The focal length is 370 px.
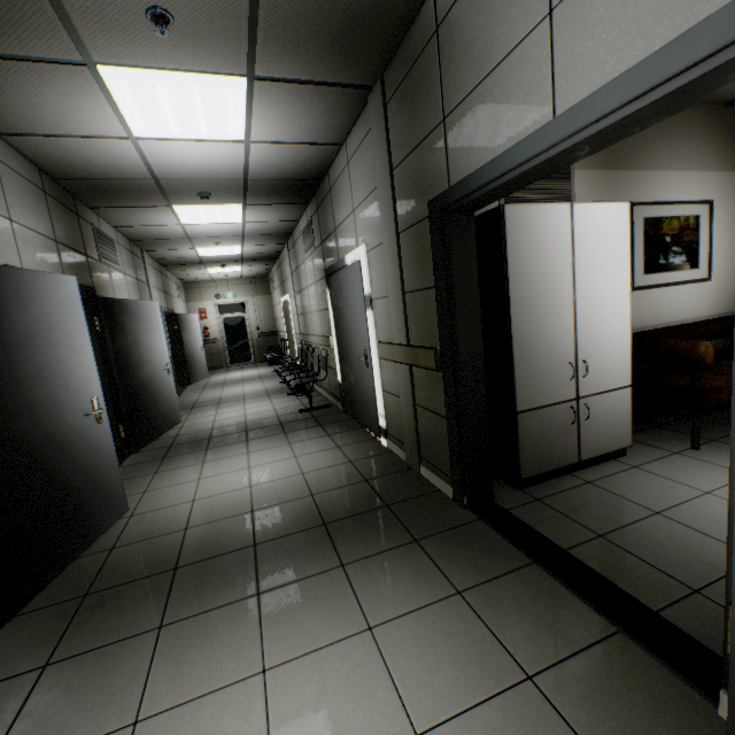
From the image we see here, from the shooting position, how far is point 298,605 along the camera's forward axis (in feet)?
6.47

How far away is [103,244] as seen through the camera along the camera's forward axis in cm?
526

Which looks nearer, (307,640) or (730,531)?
(730,531)

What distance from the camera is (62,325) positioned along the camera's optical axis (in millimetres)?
2732

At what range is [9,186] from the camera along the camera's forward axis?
3.12 meters

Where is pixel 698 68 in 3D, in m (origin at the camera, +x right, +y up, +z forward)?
(0.95, 0.86, 1.06)

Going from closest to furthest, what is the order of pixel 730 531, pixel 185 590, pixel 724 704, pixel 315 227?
pixel 730 531, pixel 724 704, pixel 185 590, pixel 315 227

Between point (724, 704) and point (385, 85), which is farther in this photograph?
point (385, 85)

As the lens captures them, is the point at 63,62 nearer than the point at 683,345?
Yes

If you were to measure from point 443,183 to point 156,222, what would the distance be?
5.33 meters

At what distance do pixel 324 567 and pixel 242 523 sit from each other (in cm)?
94

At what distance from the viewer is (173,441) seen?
5.26 metres

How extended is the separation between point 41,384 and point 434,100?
3.17 meters

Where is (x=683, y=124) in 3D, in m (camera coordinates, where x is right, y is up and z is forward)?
(3.36, 2.58, 3.91)

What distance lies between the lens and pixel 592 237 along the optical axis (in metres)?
2.80

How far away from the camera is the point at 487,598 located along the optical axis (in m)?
1.87

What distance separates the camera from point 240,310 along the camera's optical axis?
1423 centimetres

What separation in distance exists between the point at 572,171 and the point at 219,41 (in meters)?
3.11

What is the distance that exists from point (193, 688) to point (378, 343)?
287 centimetres

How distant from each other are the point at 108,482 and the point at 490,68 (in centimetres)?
385

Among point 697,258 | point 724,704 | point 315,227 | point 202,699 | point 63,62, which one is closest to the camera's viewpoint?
point 724,704

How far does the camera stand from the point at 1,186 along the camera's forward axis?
3.01 metres

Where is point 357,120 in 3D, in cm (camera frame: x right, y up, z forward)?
(-9, 235, 349)
